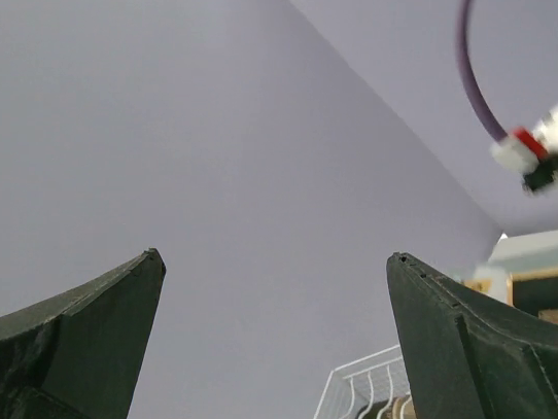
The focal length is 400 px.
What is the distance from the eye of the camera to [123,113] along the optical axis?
2.162 ft

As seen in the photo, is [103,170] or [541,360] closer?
[541,360]

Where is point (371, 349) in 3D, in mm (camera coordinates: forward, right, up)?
(736, 171, -259)

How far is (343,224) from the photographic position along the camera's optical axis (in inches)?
30.18

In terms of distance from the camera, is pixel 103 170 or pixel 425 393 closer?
pixel 425 393

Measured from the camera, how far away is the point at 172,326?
63.8cm

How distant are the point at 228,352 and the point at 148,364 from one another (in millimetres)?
122

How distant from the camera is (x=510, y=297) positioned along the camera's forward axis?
12.18 inches

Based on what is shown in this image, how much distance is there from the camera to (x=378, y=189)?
2.649ft

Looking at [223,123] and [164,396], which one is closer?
[164,396]

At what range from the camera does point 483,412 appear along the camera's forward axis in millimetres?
77

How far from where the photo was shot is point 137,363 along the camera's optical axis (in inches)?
5.05

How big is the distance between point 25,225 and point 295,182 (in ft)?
1.43

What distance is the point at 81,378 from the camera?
95 mm

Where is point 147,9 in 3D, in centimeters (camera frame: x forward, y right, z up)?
(70.5, -22.8, 34.7)

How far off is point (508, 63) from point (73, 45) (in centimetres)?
69.9

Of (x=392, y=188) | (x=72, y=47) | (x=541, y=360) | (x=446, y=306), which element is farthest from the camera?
(x=392, y=188)

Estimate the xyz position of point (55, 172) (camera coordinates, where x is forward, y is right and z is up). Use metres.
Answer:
(0.606, -0.332, 0.055)

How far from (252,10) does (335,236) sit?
46.4 cm

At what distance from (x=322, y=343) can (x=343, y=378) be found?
2.74 inches

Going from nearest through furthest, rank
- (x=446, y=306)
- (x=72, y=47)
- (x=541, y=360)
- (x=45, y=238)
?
(x=541, y=360)
(x=446, y=306)
(x=45, y=238)
(x=72, y=47)

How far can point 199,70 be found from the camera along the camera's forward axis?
72.0 cm

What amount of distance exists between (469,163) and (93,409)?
2.840ft
